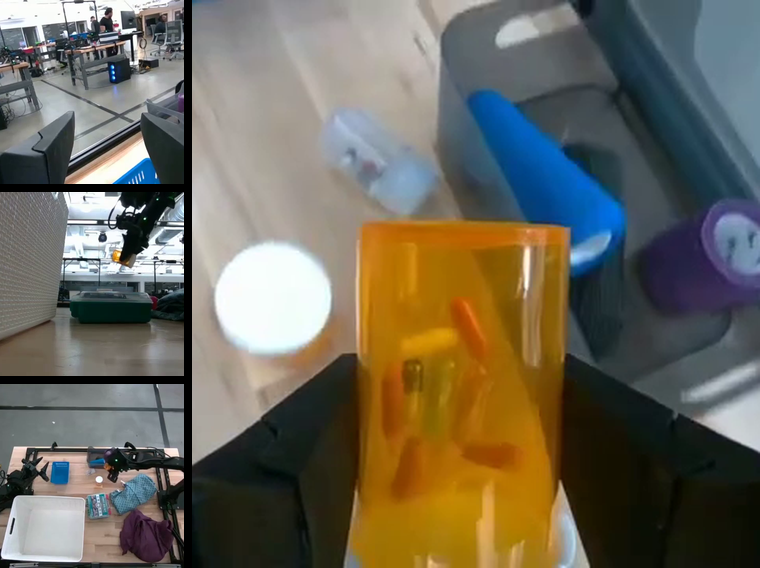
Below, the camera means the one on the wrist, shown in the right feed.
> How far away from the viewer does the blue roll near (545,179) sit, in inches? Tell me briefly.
Approximately 8.9 inches.
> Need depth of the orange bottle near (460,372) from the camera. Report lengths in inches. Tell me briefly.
It's roughly 3.2 inches from the lens.
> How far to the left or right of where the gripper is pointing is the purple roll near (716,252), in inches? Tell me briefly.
My estimate is 5.2 inches to the right.
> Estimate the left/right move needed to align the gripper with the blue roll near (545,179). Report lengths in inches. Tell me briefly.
For the blue roll near (545,179): 1.9 inches to the right.
